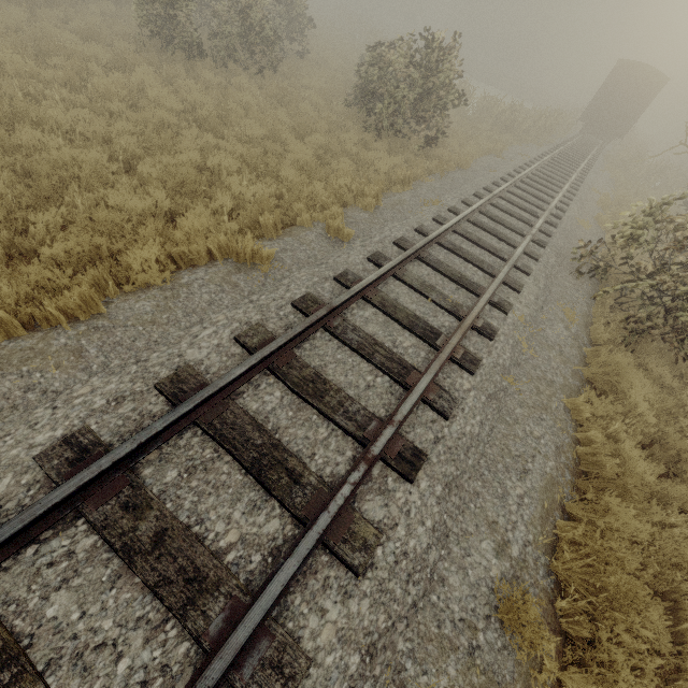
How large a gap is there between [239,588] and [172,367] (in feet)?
6.95

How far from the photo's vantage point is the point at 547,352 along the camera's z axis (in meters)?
5.97

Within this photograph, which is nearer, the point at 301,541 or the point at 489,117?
the point at 301,541

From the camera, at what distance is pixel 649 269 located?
7125 mm

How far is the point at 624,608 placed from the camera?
331 centimetres

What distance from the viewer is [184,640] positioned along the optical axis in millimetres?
2232

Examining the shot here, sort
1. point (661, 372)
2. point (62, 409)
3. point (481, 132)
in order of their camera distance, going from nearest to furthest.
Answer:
point (62, 409)
point (661, 372)
point (481, 132)

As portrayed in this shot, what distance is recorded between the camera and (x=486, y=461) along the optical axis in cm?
404

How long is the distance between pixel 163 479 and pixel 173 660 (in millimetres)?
1170

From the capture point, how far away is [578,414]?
516 centimetres

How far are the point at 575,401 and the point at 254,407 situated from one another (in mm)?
4736

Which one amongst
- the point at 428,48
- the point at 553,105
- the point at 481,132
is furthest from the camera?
the point at 553,105

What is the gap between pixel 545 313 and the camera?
6871 millimetres

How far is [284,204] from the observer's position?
7.36 m

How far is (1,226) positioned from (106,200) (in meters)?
1.41

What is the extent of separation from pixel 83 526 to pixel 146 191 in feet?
18.2

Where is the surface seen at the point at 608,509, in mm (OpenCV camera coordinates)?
(3370, 2099, 4375)

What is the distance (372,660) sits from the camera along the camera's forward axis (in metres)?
2.48

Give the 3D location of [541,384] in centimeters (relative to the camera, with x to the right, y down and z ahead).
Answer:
(305, 62, 532)

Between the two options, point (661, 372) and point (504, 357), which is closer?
point (504, 357)

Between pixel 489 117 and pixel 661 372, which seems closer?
pixel 661 372
